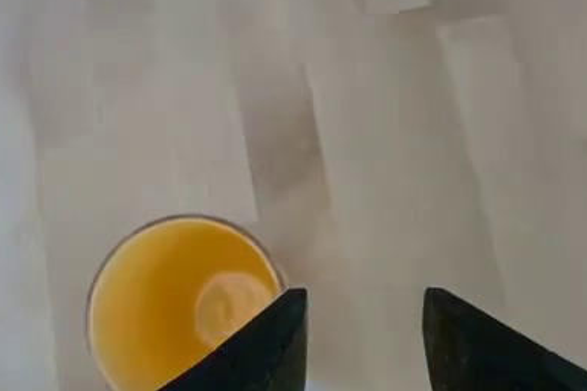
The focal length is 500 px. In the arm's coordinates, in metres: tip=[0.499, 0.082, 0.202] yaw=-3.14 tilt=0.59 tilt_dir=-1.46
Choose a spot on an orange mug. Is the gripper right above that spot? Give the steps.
Orange mug: at (184, 307)
Where the gripper would land: (359, 327)
Error right in the picture ≈ -0.090 m
Error up in the picture ≈ 0.009 m
Picture right, in the arm's axes = (cos(yaw), sin(yaw)) = (cos(-3.14), sin(-3.14)) = (-1.000, -0.002)
Picture up, in the arm's axes = (-sin(yaw), cos(yaw)) = (0.002, -1.000)
Move = error right × picture right + error up × picture up = -0.090 × (-1.000, -0.002) + 0.009 × (0.002, -1.000) = (0.090, -0.009) m
New position = tip + move = (0.499, 0.082) + (0.090, -0.009) = (0.589, 0.073) m
Length of the move = √(0.090² + (-0.009)²) = 0.090 m
Lined up (within 0.02 m)? 0.090 ≥ 0.02, so no
